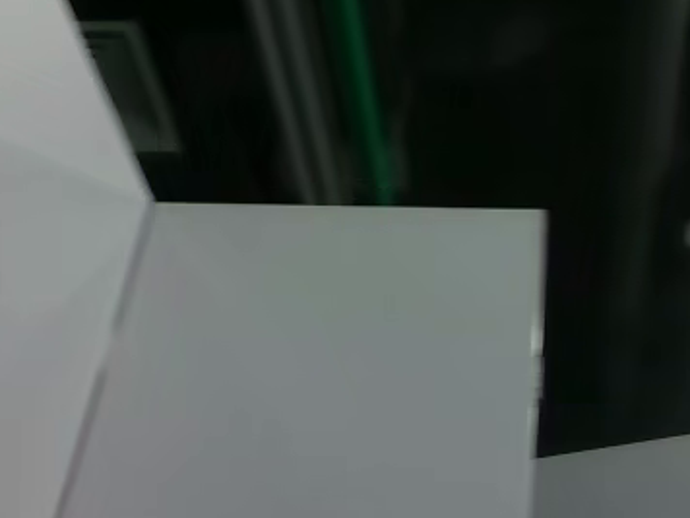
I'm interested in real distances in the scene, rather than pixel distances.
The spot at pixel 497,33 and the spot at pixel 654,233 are 164 cm apart.
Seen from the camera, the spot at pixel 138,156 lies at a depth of 327 cm.
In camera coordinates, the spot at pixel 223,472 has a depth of 99 cm.
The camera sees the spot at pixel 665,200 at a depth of 426 cm.
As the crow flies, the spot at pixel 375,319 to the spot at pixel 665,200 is 338 cm.
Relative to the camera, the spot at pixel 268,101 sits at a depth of 300 cm.
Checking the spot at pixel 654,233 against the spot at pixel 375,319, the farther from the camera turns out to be the spot at pixel 654,233.
